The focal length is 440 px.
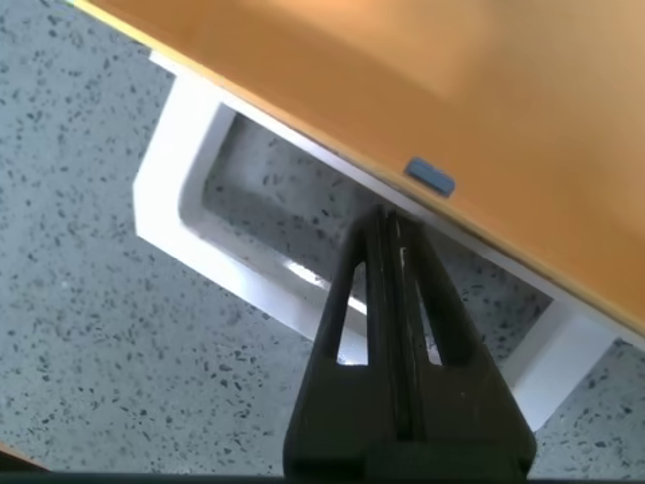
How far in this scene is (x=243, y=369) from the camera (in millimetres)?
184

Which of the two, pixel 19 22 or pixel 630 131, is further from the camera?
pixel 19 22

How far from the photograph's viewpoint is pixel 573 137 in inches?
5.39

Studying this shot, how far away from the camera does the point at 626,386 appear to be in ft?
0.505

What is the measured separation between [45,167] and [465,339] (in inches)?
7.15

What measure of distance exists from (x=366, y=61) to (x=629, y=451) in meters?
0.175

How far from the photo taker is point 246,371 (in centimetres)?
18.4

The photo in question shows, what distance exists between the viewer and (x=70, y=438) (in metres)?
0.209

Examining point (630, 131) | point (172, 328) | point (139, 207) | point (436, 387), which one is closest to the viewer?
point (436, 387)

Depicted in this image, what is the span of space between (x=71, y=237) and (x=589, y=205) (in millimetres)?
200

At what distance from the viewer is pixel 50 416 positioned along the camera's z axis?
0.208m

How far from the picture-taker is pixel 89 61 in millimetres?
174

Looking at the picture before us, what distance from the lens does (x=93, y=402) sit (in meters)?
0.202

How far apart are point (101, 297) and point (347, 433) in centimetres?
15.7

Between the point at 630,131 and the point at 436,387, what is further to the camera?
the point at 630,131

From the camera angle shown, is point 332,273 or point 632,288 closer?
point 632,288

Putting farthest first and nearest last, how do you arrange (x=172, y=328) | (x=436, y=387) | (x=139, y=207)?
1. (x=172, y=328)
2. (x=139, y=207)
3. (x=436, y=387)

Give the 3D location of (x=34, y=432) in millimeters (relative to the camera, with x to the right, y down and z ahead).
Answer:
(-136, 90, 212)

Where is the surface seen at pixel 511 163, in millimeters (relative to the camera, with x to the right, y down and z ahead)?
(63, -26, 141)

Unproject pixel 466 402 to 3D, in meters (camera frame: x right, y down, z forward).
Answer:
(0.025, 0.027, 0.072)

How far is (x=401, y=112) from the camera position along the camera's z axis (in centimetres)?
14.4

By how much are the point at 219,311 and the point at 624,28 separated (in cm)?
17.4

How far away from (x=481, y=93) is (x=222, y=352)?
0.141 m
